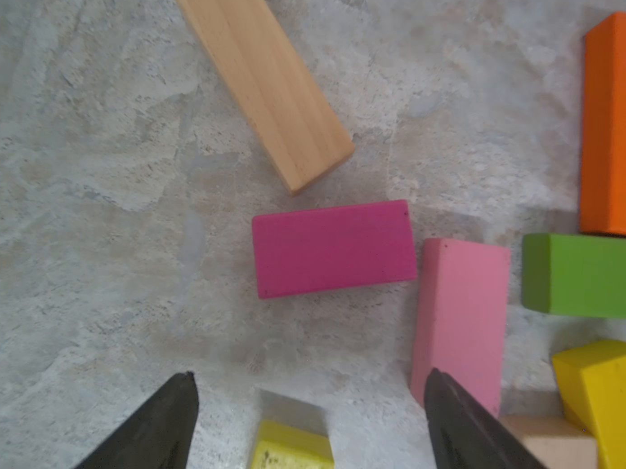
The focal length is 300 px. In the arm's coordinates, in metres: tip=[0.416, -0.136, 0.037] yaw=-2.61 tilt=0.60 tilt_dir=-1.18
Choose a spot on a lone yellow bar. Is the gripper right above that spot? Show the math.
Lone yellow bar: pixel (290, 443)
Spot straight below the gripper: (308, 359)
Error right in the image: about -0.006 m
Error up in the image: about -0.024 m
Image right, in the arm's axes = (cos(yaw), sin(yaw)) = (cos(-2.61), sin(-2.61)) = (-0.862, -0.507)
Image up, in the arm's axes = (-sin(yaw), cos(yaw)) = (0.507, -0.862)
Move = error right * image right + error up * image up = -0.006 * (-0.862, -0.507) + (-0.024) * (0.507, -0.862) = (-0.007, 0.024) m
Goal = tip + move = (0.416, -0.136) + (-0.007, 0.024) = (0.409, -0.112) m
Length of the move = sqrt((-0.007)^2 + 0.024^2) = 0.025 m
Lined up (within 0.02 m)? 0.025 >= 0.02, so no
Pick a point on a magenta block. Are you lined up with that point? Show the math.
Magenta block: pixel (334, 249)
Spot straight below the gripper: (308, 359)
Error right in the image: about 0.009 m
Error up in the image: about 0.039 m
Image right, in the arm's axes = (cos(yaw), sin(yaw)) = (cos(-2.61), sin(-2.61)) = (-0.862, -0.507)
Image up, in the arm's axes = (-sin(yaw), cos(yaw)) = (0.507, -0.862)
Move = error right * image right + error up * image up = 0.009 * (-0.862, -0.507) + 0.039 * (0.507, -0.862) = (0.012, -0.038) m
Goal = tip + move = (0.416, -0.136) + (0.012, -0.038) = (0.428, -0.174) m
Length of the move = sqrt(0.012^2 + (-0.038)^2) = 0.040 m
Lined up (within 0.02 m)? 0.040 >= 0.02, so no
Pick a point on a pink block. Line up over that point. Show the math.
Pink block: pixel (460, 317)
Spot straight below the gripper: (308, 359)
Error right in the image: about 0.054 m
Error up in the image: about 0.016 m
Image right, in the arm's axes = (cos(yaw), sin(yaw)) = (cos(-2.61), sin(-2.61)) = (-0.862, -0.507)
Image up, in the arm's axes = (-sin(yaw), cos(yaw)) = (0.507, -0.862)
Move = error right * image right + error up * image up = 0.054 * (-0.862, -0.507) + 0.016 * (0.507, -0.862) = (-0.038, -0.041) m
Goal = tip + move = (0.416, -0.136) + (-0.038, -0.041) = (0.378, -0.177) m
Length of the move = sqrt((-0.038)^2 + (-0.041)^2) = 0.056 m
Lined up already (within 0.02 m)? 0.056 >= 0.02, so no
